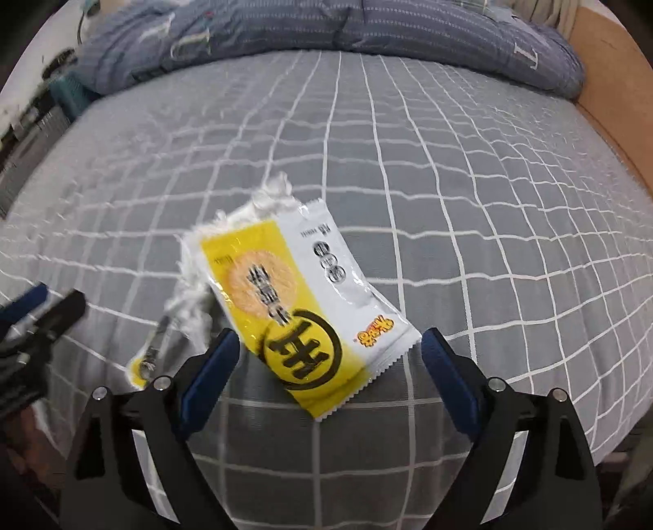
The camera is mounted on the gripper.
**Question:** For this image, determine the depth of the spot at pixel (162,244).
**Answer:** 16.5 centimetres

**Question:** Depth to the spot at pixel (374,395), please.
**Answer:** 11.5 centimetres

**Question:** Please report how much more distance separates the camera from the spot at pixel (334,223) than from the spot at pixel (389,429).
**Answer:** 5.7 centimetres

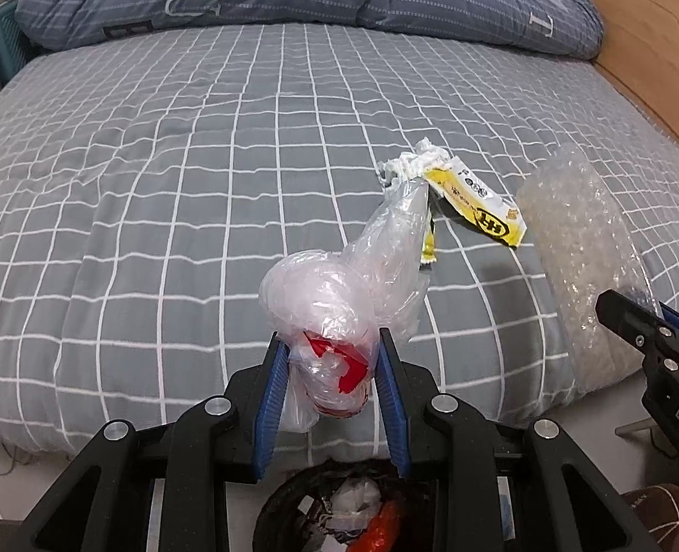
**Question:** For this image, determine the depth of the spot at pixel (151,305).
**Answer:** 21.5 centimetres

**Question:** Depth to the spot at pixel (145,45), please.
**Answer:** 56.0 centimetres

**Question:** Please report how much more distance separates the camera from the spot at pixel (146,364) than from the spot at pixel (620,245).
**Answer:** 5.5 centimetres

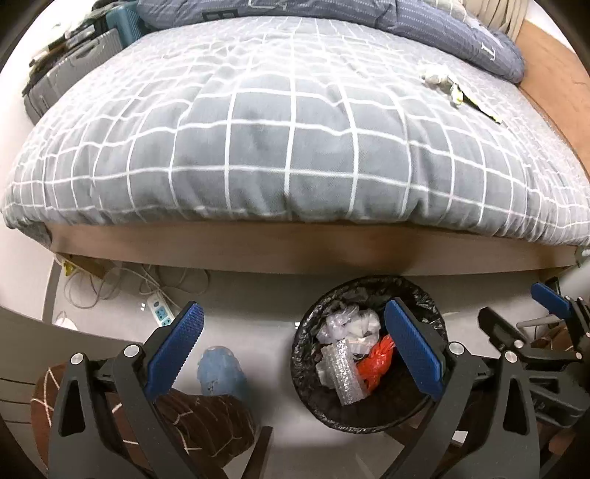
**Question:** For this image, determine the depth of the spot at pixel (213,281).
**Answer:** 62.8 centimetres

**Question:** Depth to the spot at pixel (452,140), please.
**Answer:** 15.5 centimetres

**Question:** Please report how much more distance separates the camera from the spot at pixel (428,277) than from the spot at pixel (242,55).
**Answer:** 42.7 centimetres

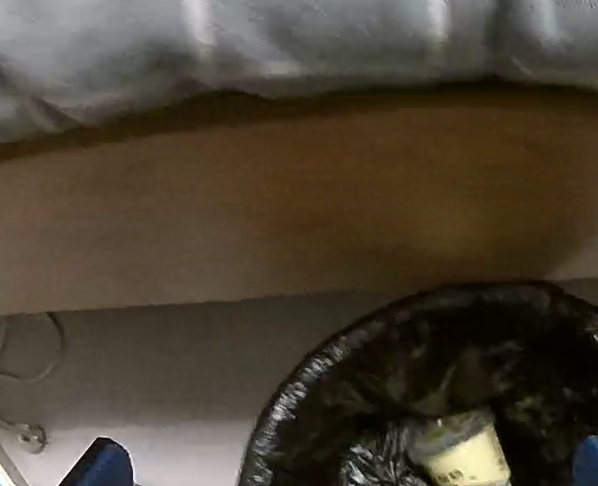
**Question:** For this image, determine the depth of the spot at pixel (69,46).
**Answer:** 10.2 centimetres

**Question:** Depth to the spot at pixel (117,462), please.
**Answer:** 10.2 centimetres

